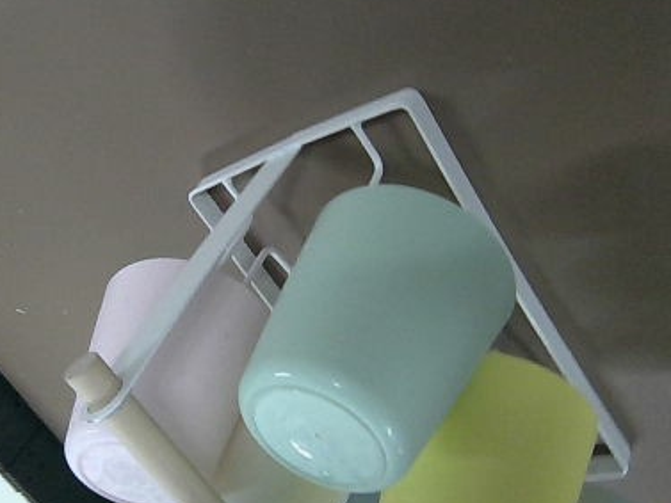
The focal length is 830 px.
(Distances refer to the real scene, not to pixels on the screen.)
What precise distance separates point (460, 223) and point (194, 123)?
0.184 m

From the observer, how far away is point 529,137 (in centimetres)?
34.5

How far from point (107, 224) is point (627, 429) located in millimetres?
300

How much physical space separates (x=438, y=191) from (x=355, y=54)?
0.073 meters

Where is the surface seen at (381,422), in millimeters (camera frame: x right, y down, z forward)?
(13, 47, 228)

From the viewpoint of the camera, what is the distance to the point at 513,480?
0.884ft

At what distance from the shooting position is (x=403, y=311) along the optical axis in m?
0.238

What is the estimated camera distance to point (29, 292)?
1.787 feet

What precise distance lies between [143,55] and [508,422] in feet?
0.764

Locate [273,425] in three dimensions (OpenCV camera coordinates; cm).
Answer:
(-1.9, 5.2, 24.7)

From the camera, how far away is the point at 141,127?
412 millimetres

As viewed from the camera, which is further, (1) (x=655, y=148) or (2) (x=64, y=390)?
(2) (x=64, y=390)

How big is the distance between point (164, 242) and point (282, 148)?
4.54 inches

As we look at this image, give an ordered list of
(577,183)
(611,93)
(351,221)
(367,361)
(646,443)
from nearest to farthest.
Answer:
(367,361) → (351,221) → (611,93) → (577,183) → (646,443)

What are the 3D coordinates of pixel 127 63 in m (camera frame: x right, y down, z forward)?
(-0.099, -0.090, 0.390)

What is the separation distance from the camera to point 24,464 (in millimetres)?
610

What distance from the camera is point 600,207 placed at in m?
0.355

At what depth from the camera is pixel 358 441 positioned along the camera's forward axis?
23.5 cm

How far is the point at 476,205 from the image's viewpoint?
1.191 feet

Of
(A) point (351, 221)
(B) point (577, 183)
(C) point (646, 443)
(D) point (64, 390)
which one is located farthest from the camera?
(D) point (64, 390)

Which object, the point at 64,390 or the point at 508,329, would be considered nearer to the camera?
the point at 508,329

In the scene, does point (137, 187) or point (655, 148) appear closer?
point (655, 148)

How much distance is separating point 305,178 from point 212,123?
0.052 metres
